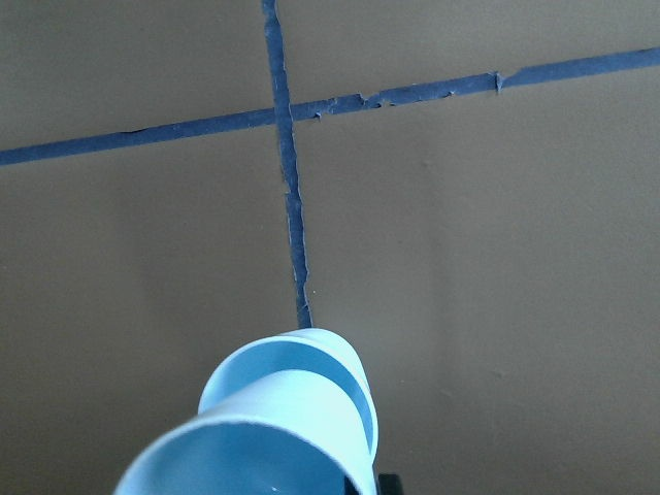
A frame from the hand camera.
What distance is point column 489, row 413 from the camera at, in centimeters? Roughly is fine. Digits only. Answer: 27
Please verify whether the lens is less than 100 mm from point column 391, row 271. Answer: no
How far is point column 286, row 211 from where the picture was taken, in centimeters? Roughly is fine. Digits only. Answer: 29
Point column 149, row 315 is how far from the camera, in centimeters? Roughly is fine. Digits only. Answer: 30
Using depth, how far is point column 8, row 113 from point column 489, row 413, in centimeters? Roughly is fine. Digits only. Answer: 36
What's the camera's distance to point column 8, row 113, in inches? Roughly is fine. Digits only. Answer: 12
